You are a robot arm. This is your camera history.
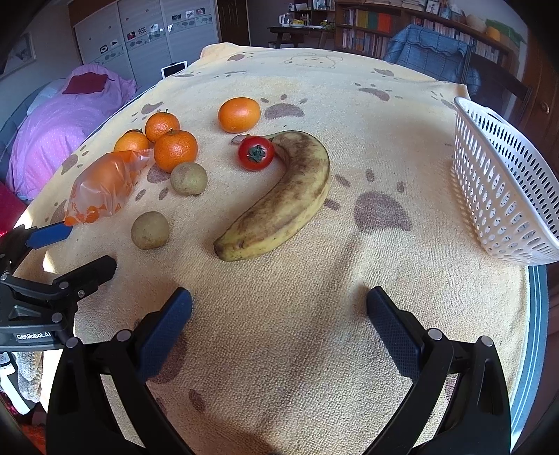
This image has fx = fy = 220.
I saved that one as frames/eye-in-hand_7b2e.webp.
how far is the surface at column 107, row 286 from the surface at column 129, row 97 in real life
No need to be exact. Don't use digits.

Eighty-seven inches.

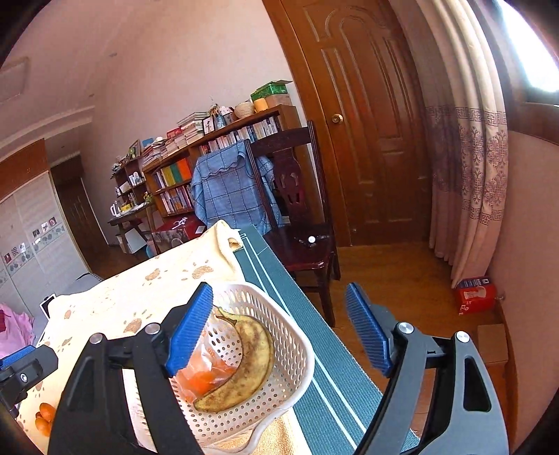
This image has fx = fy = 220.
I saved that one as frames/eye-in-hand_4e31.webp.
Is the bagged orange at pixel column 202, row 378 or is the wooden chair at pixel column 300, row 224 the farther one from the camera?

The wooden chair.

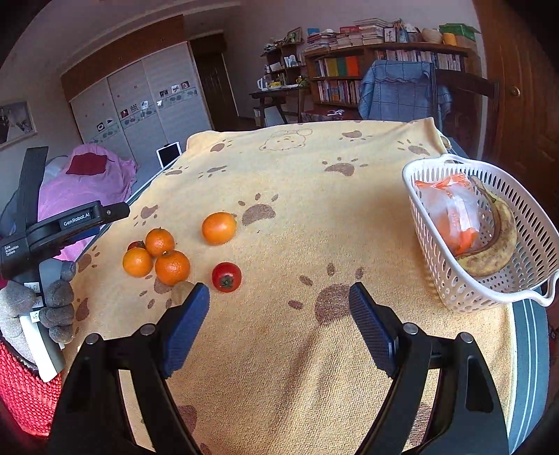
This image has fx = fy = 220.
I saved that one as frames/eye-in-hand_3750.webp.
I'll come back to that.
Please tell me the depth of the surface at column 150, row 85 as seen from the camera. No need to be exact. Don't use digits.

One hundred inches.

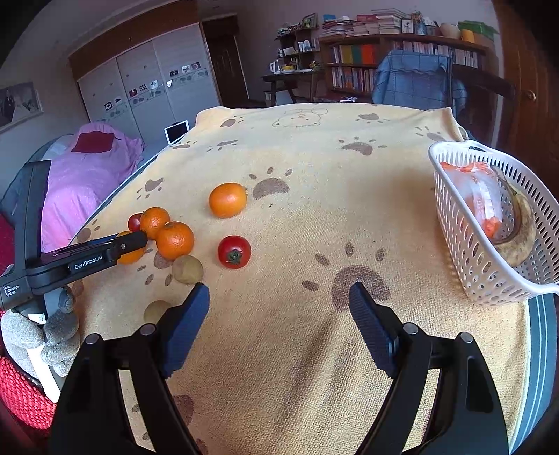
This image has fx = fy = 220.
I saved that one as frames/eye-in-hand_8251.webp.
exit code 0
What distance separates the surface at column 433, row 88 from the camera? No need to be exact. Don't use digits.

Twenty-nine inches.

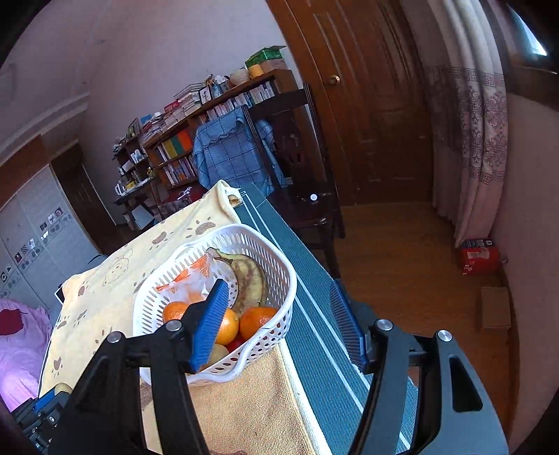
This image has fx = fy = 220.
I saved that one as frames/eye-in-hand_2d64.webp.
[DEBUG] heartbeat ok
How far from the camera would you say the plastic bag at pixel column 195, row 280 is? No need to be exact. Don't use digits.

Nine inches.

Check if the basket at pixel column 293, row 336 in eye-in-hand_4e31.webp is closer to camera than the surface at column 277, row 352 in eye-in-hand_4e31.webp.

Yep.

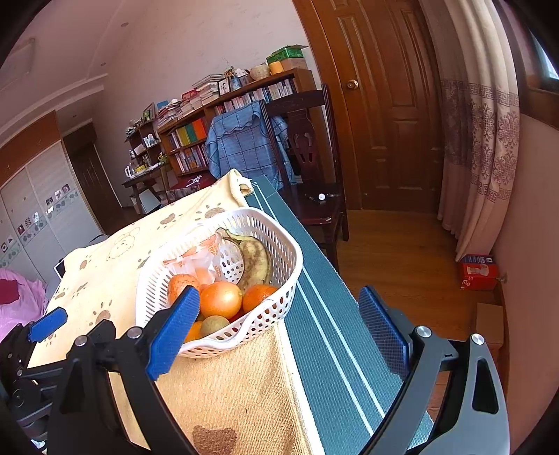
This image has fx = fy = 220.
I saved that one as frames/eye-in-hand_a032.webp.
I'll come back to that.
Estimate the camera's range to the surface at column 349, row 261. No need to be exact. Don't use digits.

Forty-seven inches.

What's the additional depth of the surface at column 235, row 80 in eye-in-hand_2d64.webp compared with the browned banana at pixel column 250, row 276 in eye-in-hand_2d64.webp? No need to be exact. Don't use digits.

Thirty-five inches.

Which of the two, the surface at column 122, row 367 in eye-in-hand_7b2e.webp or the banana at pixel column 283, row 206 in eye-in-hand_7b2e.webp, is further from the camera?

The banana at pixel column 283, row 206 in eye-in-hand_7b2e.webp.

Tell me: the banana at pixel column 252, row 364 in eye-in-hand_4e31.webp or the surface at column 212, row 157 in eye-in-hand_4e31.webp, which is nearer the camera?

The banana at pixel column 252, row 364 in eye-in-hand_4e31.webp.

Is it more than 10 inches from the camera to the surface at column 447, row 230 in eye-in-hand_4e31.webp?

Yep.

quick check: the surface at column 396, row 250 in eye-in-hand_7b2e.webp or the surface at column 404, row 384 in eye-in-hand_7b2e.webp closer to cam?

The surface at column 404, row 384 in eye-in-hand_7b2e.webp.

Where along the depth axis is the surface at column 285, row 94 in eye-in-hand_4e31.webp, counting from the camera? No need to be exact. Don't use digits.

Forty-six inches.

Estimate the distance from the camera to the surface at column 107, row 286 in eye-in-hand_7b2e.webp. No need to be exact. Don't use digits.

Five inches.

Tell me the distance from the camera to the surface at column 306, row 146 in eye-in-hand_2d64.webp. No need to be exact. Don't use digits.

Forty-nine inches.

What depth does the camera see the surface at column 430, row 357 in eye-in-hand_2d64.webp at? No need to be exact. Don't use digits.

Two inches.

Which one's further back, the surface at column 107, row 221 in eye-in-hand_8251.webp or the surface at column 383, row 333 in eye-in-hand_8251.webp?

The surface at column 107, row 221 in eye-in-hand_8251.webp.

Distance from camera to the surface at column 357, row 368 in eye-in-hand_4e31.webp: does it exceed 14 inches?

Nope.

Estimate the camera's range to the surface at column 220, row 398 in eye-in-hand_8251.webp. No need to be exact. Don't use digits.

Four inches.

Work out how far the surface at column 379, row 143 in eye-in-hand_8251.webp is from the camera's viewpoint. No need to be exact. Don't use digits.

Eleven inches.

